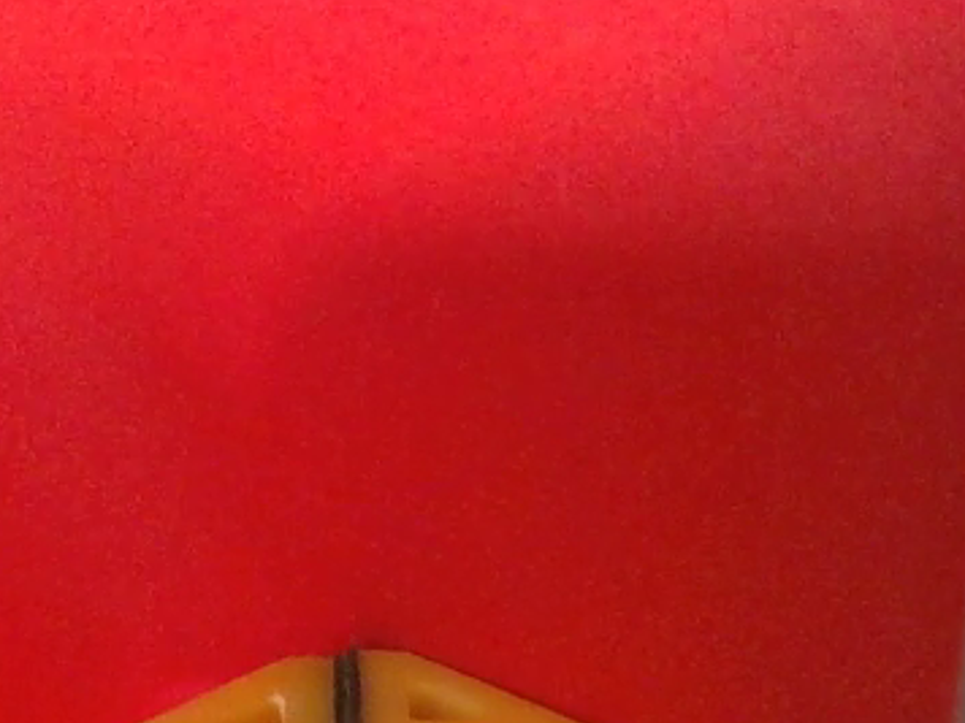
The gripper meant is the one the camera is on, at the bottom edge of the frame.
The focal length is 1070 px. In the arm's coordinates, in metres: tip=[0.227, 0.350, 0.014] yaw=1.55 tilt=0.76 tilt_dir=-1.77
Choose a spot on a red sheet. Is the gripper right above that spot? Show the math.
Red sheet: at (486, 85)
Where the gripper would land: (373, 698)
Gap right in the picture ≈ 0.011 m
Gap up in the picture ≈ 0.055 m
Picture right, in the arm's axes = (cos(yaw), sin(yaw)) = (cos(1.55), sin(1.55)) = (0.021, 1.000)
Picture up, in the arm's axes = (-sin(yaw), cos(yaw)) = (-1.000, 0.021)
Move = gap right * picture right + gap up * picture up = 0.011 * (0.021, 1.000) + 0.055 * (-1.000, 0.021) = (-0.055, 0.012) m
Goal = tip + move = (0.227, 0.350) + (-0.055, 0.012) = (0.172, 0.362) m
Distance to move = sqrt((-0.055)^2 + 0.012^2) = 0.056 m
Lined up (within 0.02 m)? 0.056 >= 0.02, so no
